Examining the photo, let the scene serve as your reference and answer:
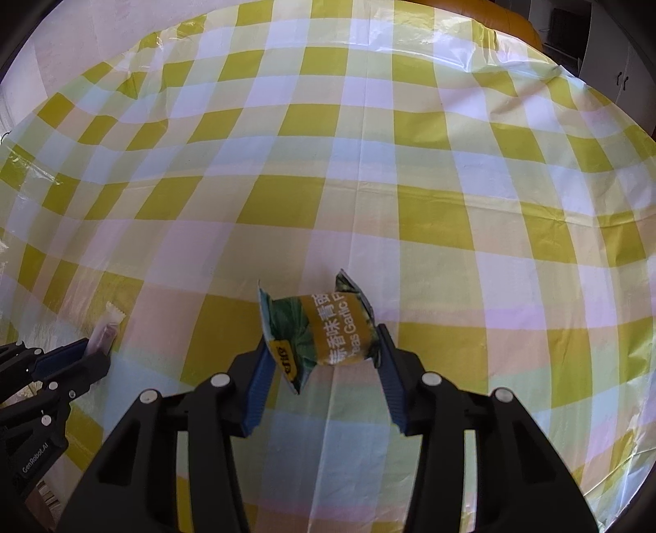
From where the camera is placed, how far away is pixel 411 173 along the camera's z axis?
0.191 meters

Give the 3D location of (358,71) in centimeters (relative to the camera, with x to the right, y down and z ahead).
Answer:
(3.7, -24.0, 23.4)

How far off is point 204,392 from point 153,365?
3.16 inches

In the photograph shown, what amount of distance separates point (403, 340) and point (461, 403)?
63 millimetres

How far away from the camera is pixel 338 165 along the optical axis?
197 mm

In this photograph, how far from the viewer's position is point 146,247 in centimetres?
16.1

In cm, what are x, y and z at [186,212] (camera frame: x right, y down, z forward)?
(-11.3, -4.6, 17.7)

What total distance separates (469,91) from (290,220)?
26.4cm

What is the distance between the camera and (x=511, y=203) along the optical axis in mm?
167

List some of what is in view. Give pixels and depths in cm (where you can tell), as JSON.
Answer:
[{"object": "tablecloth", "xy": [369, 163], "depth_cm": 19.7}, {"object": "bar", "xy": [107, 330]}]

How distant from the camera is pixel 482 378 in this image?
110 millimetres

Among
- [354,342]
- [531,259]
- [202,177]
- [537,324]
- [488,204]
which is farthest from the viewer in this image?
[202,177]

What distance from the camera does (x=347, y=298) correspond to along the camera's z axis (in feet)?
0.365

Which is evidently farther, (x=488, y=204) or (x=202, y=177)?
(x=202, y=177)

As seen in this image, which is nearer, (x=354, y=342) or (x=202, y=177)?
(x=354, y=342)

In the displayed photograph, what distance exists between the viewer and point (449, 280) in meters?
0.142

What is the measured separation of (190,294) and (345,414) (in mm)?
113

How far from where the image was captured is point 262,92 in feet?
0.786
